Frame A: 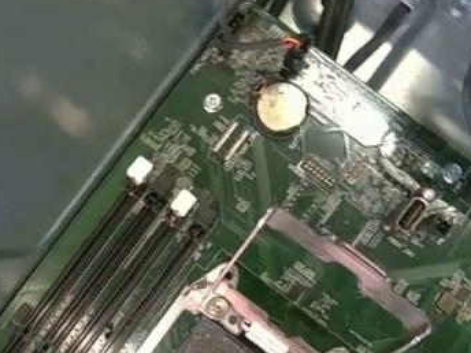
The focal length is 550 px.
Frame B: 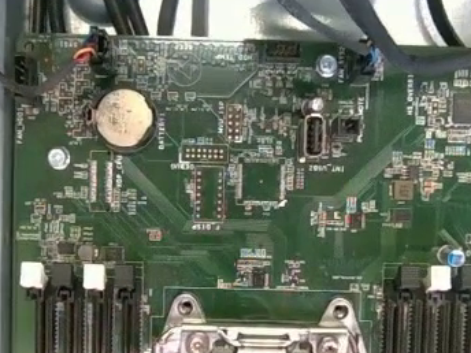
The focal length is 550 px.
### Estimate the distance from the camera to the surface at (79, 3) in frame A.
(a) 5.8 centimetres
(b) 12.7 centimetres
(b) 12.7 centimetres

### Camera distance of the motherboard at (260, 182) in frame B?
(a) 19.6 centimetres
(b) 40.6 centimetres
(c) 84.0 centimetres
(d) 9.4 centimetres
(a) 19.6 centimetres

